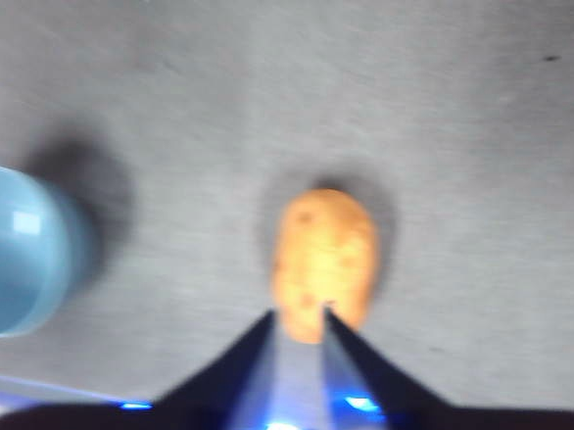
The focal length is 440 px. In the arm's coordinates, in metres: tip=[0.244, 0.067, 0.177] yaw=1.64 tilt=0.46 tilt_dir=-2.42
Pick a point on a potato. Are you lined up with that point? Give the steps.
Potato: at (327, 244)
Spot straight below the gripper: (364, 276)
Offset right in the picture ~ -0.020 m
Offset up in the picture ~ 0.018 m
Picture right, in the arm's axes = (cos(yaw), sin(yaw)) = (cos(1.64), sin(1.64)) = (-0.069, 0.998)
Picture up, in the arm's axes = (-sin(yaw), cos(yaw)) = (-0.998, -0.069)
Move = offset right * picture right + offset up * picture up = -0.020 * (-0.069, 0.998) + 0.018 * (-0.998, -0.069) = (-0.017, -0.021) m
New position = tip + move = (0.244, 0.067) + (-0.017, -0.021) = (0.227, 0.046) m
Length of the move = sqrt((-0.017)**2 + (-0.021)**2) = 0.027 m
Lined up (within 0.02 m)? 0.027 >= 0.02, so no
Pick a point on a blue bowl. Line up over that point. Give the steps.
Blue bowl: at (39, 237)
Spot straight below the gripper: (364, 276)
Offset right in the picture ~ -0.262 m
Offset up in the picture ~ 0.017 m
Picture right, in the arm's axes = (cos(yaw), sin(yaw)) = (cos(1.64), sin(1.64)) = (-0.069, 0.998)
Picture up, in the arm's axes = (-sin(yaw), cos(yaw)) = (-0.998, -0.069)
Move = offset right * picture right + offset up * picture up = -0.262 * (-0.069, 0.998) + 0.017 * (-0.998, -0.069) = (0.001, -0.263) m
New position = tip + move = (0.244, 0.067) + (0.001, -0.263) = (0.245, -0.196) m
Length of the move = sqrt(0.001**2 + (-0.263)**2) = 0.263 m
Lined up already (within 0.02 m)? 0.263 >= 0.02, so no
